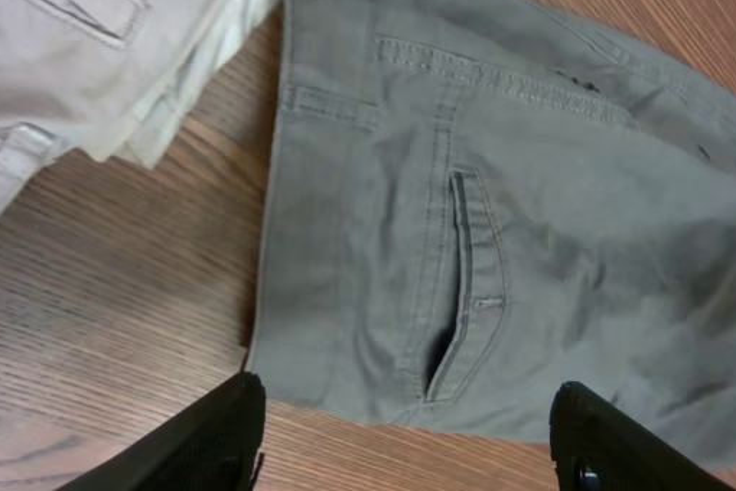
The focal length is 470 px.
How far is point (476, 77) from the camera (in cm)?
22.3
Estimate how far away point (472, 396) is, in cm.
26.2
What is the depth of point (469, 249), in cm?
23.2
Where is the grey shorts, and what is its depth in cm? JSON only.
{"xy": [549, 215], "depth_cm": 27.6}
